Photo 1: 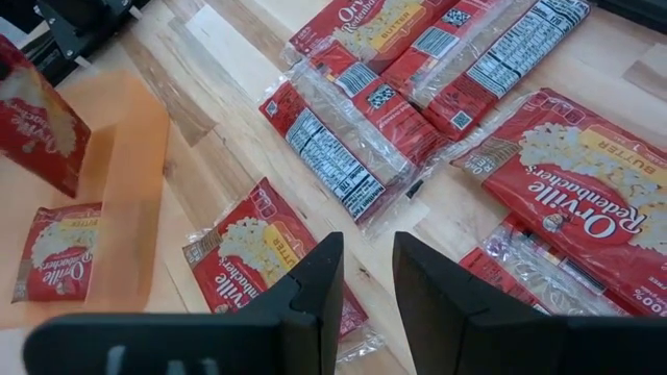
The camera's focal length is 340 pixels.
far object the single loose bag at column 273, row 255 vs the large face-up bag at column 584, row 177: The single loose bag.
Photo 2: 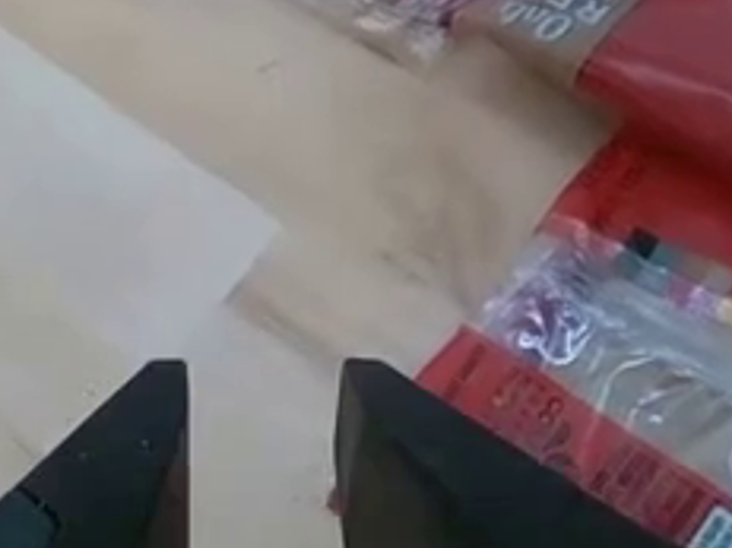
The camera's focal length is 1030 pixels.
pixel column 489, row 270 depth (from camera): 21.0 cm.
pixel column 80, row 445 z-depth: 8.0 cm.
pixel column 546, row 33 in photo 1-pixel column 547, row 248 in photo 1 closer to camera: Pixel column 547, row 248 in photo 1.
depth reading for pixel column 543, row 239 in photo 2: 20.5 cm.
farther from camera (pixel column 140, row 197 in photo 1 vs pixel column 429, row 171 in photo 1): Pixel column 140, row 197 in photo 1.
